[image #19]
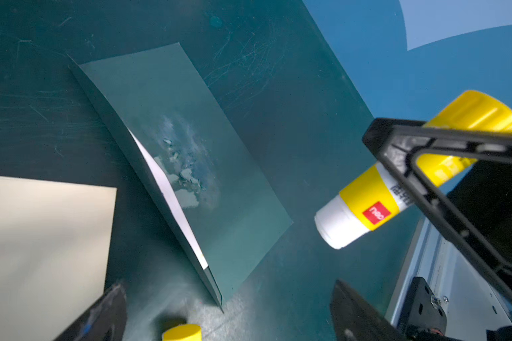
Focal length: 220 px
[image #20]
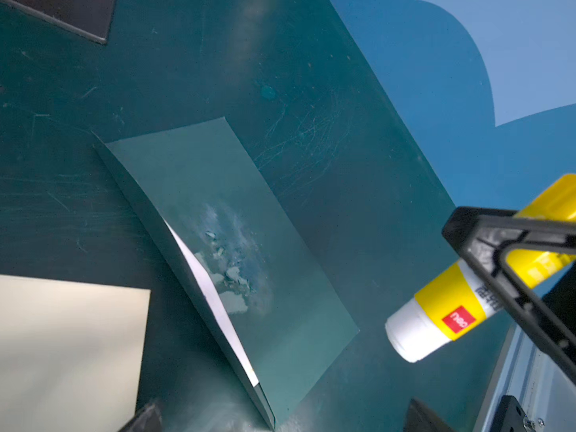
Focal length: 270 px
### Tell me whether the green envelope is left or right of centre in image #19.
Left

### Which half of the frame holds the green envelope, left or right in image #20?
Left

